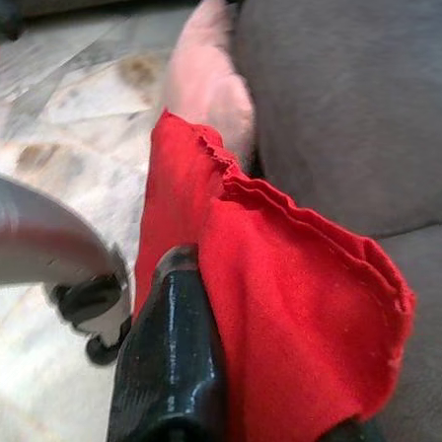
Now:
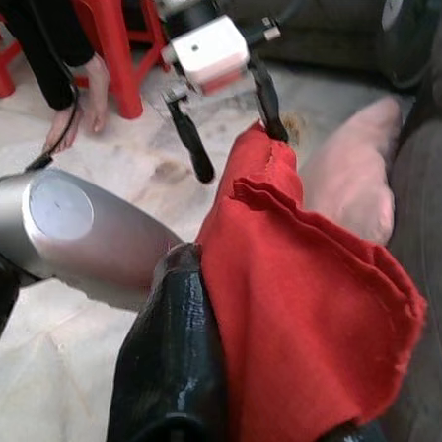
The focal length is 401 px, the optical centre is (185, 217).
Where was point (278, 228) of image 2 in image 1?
on the gripper
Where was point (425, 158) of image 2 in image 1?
[255, 28]
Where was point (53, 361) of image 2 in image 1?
out of view
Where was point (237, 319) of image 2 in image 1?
on the gripper
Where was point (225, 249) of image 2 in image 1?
on the gripper
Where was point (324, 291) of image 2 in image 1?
on the gripper
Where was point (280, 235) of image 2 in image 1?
on the gripper
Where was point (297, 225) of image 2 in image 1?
on the gripper
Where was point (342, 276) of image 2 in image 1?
on the gripper
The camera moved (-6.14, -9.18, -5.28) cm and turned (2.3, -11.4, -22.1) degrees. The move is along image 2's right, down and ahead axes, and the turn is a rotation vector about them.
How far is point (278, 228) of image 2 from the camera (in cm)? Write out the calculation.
Match in image 1: it moves with the camera, so can't triangulate
Depth ≈ 7.3 cm
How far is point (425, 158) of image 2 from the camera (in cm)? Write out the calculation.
Match in image 1: (255, 28)
Lens distortion: small
Corrected for the turn = (255, 28) rotated by (-2.3, 11.4, 22.1) degrees = (406, 92)
Parallax in y = 92 − 158 = -66 px
Pixels from centre = 92 − 217 = -125 px
Depth = (focal length × move down − pixels from centre × move ahead) ÷ parallax = (401 × (-9.18) − (-125) × (-5.28)) ÷ (-66) = (-3681.18 − 660) ÷ (-66) = -4341.18 ÷ (-66) = 65.8 cm
